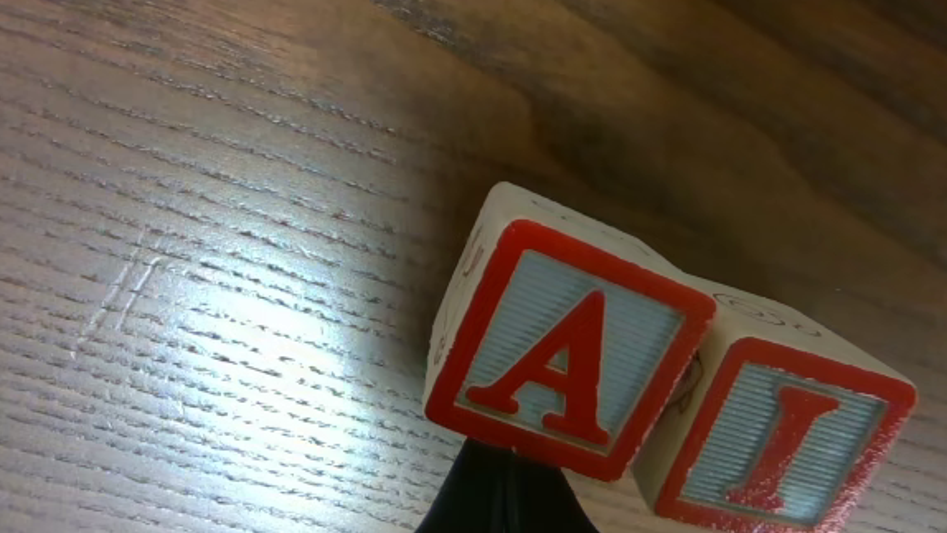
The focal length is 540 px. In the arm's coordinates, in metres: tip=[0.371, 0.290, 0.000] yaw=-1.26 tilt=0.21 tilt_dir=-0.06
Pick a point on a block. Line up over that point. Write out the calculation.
Block: at (774, 433)
Where the gripper would land: (492, 432)
Offset right in the image ~ 0.036 m
Offset up in the image ~ 0.018 m
Image right, in the arm's axes = (cos(yaw), sin(yaw)) = (cos(-1.26), sin(-1.26)) = (0.306, -0.952)
Image up, in the arm's axes = (-sin(yaw), cos(yaw)) = (0.952, 0.306)
Move = offset right * image right + offset up * image up = 0.036 * (0.306, -0.952) + 0.018 * (0.952, 0.306) = (0.028, -0.029) m
New position = tip + move = (0.371, 0.290) + (0.028, -0.029) = (0.399, 0.261) m
Distance to move = sqrt(0.028**2 + (-0.029)**2) = 0.040 m
Already lined up (within 0.02 m)? 0.040 >= 0.02, so no
